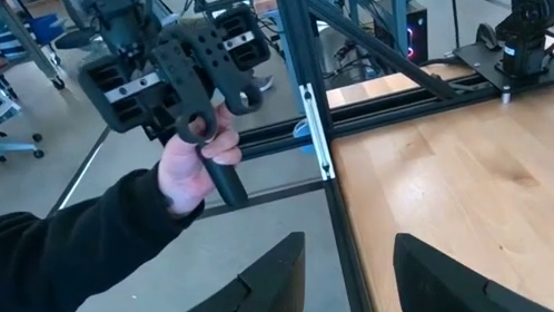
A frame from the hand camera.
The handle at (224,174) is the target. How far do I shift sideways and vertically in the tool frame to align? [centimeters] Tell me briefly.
The gripper should go 9.3 cm left and 4.3 cm down.
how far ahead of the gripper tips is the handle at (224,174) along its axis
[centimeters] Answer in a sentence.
Along the tool axis, the handle at (224,174) sits beyond the tool tip by 19.9 cm.
